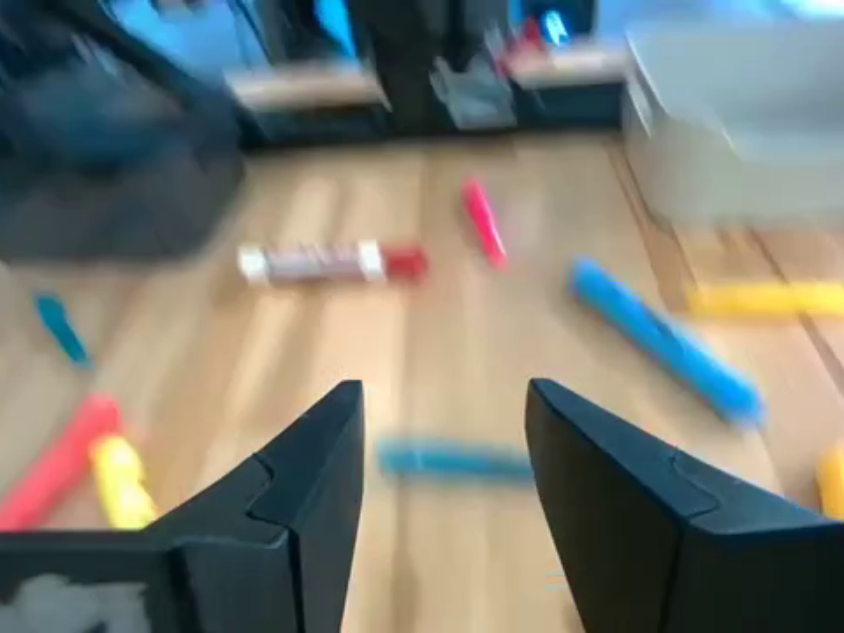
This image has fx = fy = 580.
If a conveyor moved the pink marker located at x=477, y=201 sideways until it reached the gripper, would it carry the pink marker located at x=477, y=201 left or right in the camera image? left
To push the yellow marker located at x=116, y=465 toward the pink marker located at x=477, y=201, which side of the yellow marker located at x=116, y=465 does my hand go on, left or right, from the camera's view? left
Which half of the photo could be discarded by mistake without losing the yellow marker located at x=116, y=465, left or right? right
